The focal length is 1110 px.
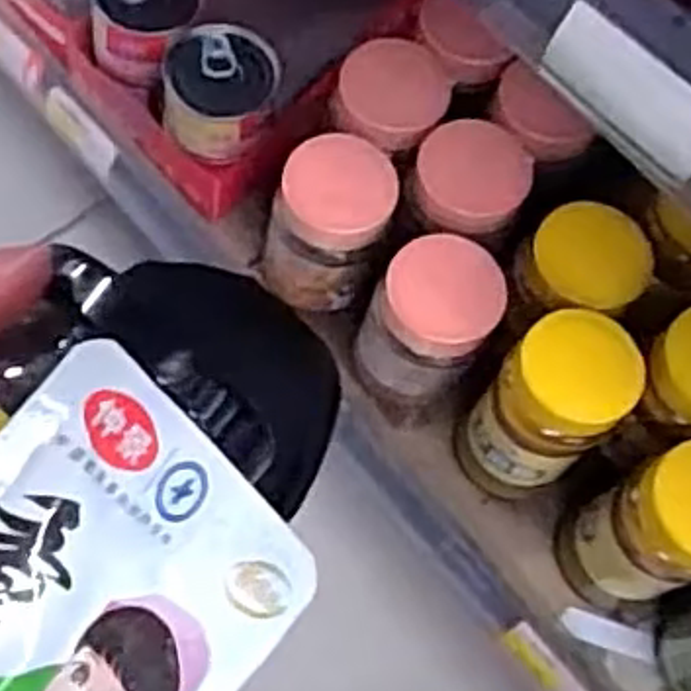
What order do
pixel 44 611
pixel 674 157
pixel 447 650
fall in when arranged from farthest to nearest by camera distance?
1. pixel 447 650
2. pixel 674 157
3. pixel 44 611

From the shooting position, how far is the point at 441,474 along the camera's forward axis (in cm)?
74.8

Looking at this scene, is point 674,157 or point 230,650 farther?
point 674,157

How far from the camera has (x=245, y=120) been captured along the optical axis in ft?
2.379

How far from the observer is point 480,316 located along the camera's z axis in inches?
26.47

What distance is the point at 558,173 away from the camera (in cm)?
74.2

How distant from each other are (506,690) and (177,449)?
0.781 meters

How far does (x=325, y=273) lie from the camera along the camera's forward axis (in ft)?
2.374

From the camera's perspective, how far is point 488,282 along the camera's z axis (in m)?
0.677

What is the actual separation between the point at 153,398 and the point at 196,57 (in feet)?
1.991

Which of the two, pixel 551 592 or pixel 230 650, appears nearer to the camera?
pixel 230 650

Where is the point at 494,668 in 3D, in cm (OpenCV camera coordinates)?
(11.8, 25.9, 89.4)

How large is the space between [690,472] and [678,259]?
152mm

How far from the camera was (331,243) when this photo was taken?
695mm

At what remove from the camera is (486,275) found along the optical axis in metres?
0.678

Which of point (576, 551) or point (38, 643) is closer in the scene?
point (38, 643)

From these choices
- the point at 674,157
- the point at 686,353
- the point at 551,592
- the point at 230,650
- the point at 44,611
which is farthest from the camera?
the point at 551,592

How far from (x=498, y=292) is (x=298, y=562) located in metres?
0.501

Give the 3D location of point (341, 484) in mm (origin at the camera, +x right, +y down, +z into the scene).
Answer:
(-4, 116, 926)

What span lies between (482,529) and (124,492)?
599 mm

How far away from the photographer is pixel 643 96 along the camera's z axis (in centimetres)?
46.0

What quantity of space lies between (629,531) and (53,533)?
53.4 cm

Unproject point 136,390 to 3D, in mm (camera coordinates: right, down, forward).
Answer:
(-31, 7, 160)
